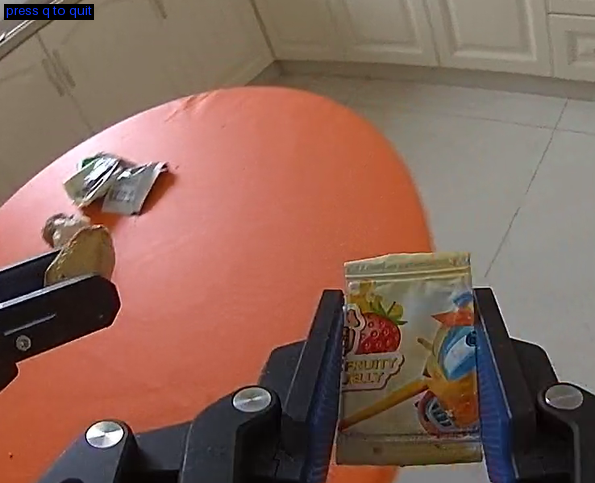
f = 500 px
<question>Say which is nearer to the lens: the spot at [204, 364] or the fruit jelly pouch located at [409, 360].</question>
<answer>fruit jelly pouch located at [409, 360]</answer>
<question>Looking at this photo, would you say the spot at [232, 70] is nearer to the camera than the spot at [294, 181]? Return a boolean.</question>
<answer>False</answer>
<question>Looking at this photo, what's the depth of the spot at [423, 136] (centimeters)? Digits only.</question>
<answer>153.1</answer>
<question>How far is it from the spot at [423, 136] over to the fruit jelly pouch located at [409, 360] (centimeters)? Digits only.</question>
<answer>151.7</answer>
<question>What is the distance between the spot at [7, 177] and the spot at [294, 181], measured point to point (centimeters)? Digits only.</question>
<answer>147.8</answer>
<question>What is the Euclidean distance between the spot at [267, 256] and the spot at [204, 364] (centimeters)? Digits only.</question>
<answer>8.6</answer>
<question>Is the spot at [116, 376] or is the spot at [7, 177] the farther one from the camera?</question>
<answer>spot at [7, 177]</answer>
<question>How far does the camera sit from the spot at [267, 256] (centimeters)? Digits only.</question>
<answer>33.8</answer>
